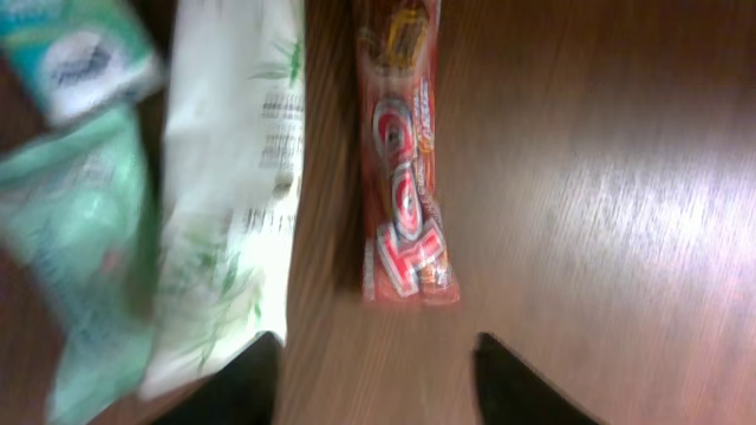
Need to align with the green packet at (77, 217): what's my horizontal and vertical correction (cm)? left 12.1 centimetres; up 0.5 centimetres
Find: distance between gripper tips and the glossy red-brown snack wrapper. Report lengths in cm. 8.6 centimetres
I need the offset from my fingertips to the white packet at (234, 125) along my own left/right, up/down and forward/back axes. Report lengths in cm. left 6.0 centimetres; up 3.7 centimetres; forward 9.0 centimetres
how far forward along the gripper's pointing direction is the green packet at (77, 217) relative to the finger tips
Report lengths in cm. 6.6 centimetres
